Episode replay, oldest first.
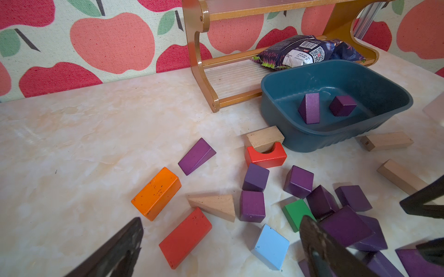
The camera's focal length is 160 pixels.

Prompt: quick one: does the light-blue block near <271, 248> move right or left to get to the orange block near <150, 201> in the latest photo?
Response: left

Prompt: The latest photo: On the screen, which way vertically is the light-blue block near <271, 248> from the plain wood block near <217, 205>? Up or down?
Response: down

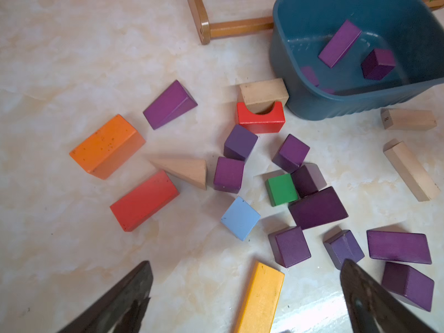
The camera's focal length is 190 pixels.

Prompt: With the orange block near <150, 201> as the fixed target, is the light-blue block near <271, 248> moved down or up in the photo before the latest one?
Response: up

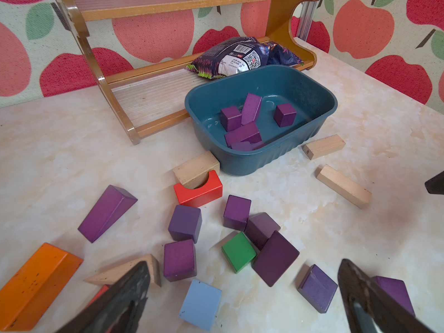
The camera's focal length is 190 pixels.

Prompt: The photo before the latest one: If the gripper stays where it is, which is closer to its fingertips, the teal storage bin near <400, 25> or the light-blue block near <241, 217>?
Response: light-blue block

